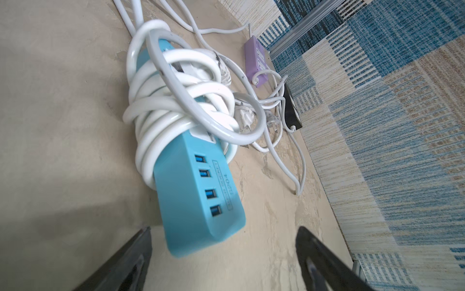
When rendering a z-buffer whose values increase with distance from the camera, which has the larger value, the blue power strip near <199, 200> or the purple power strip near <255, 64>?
the purple power strip
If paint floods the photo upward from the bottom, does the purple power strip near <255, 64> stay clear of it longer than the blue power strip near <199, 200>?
yes
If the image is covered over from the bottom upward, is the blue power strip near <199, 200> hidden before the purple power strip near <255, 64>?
yes
